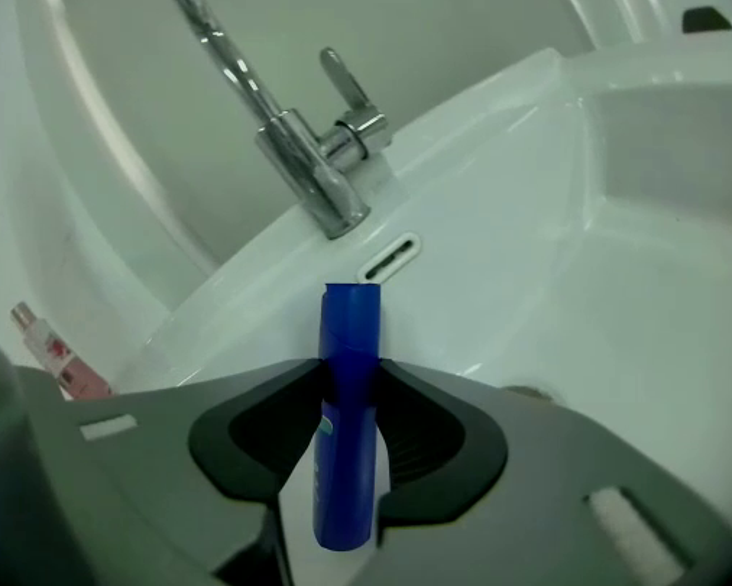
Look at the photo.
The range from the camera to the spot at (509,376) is 16.3 centimetres.
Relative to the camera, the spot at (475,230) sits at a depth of 15.9 centimetres.
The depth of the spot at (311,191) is 16.1 centimetres.
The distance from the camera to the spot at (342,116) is 15.0 centimetres.
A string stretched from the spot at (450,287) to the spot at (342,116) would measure 17.2 centimetres.
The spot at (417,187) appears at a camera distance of 15.8 centimetres.
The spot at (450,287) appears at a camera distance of 16.9 centimetres.
